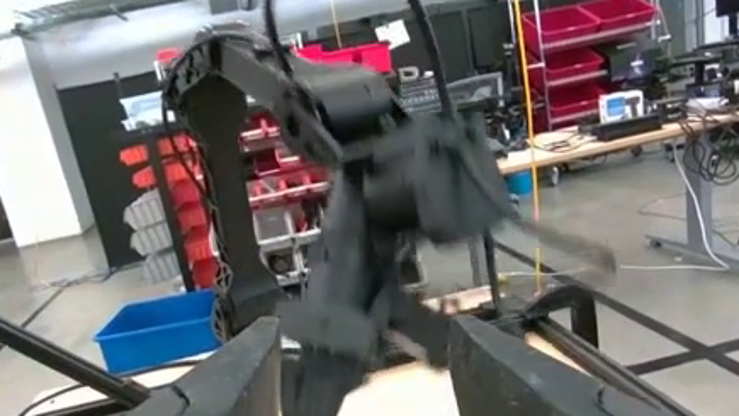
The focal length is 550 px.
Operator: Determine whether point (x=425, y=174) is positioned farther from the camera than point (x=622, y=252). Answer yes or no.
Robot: no
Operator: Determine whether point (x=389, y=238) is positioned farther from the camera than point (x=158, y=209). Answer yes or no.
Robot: no
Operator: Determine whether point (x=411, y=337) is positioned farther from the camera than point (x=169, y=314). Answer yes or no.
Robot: no
